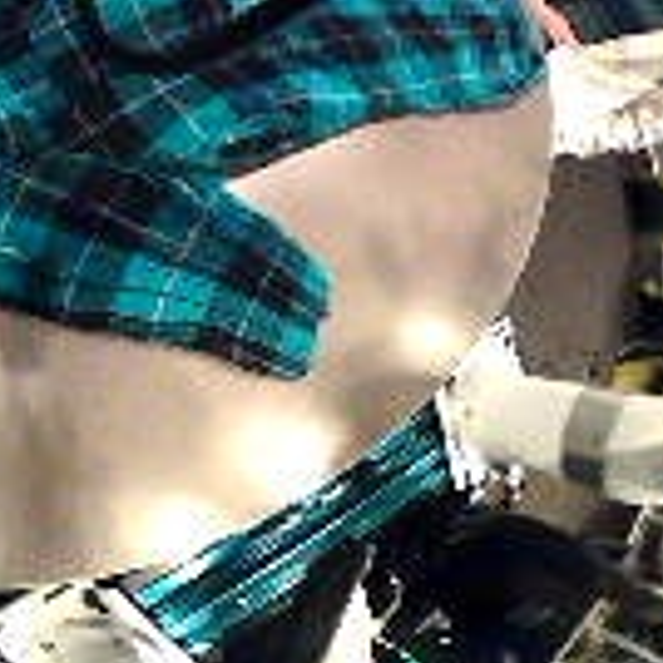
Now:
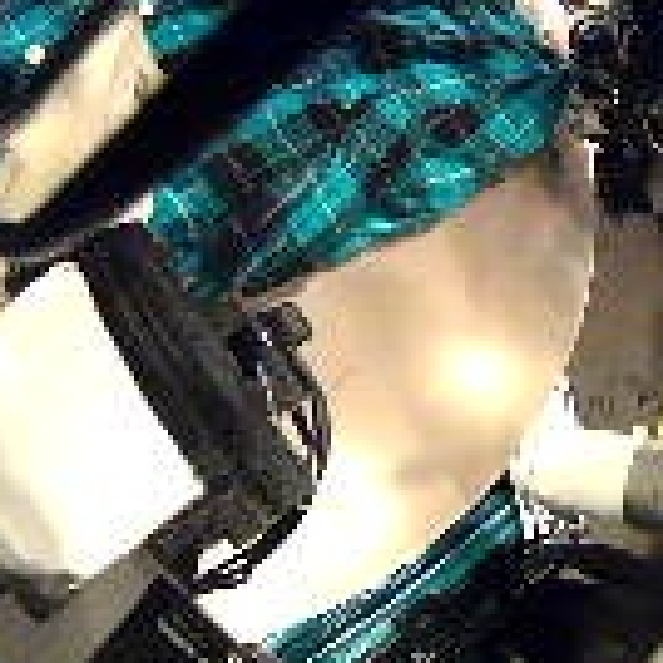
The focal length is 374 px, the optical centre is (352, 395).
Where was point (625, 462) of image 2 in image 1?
[563, 412]
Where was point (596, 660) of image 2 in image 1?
[522, 620]
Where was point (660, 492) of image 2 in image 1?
[601, 440]
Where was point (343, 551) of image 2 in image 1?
[241, 479]
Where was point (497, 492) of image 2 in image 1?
[426, 431]
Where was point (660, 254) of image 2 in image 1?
[623, 230]
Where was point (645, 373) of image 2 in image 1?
[597, 345]
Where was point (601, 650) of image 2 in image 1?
[527, 610]
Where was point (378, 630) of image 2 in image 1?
[293, 574]
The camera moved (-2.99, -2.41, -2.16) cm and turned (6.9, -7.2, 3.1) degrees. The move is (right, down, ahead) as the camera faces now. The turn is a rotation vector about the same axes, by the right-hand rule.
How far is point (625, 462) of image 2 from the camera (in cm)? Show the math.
Match in image 1: (563, 412)
Lens distortion: too large to triangulate
Depth ≈ 30.1 cm
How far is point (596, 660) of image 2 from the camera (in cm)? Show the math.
Match in image 1: (522, 620)
Lens distortion: too large to triangulate
Depth ≈ 25.3 cm
